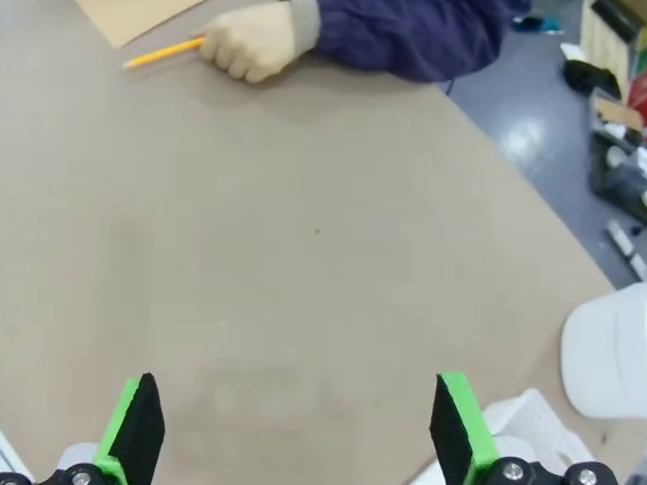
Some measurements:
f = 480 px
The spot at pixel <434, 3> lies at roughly 49.7 centimeters from the camera.
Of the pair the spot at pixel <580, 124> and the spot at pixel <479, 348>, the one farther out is the spot at pixel <580, 124>.
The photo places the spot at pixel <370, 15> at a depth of 46.4 centimeters.
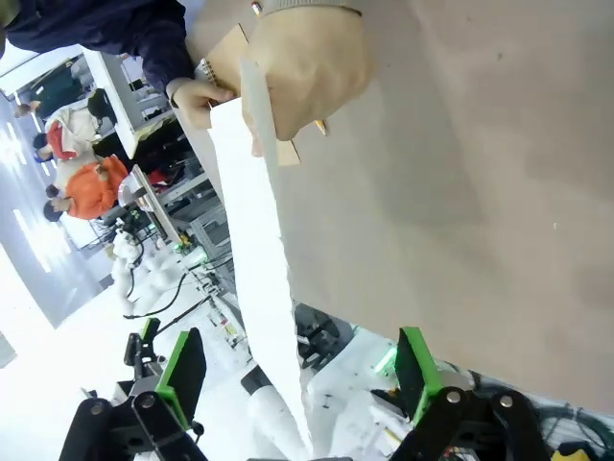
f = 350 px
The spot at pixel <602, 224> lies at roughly 18.1 centimeters from the camera.
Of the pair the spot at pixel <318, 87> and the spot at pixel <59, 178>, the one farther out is the spot at pixel <59, 178>.
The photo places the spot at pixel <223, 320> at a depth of 272.2 centimeters.
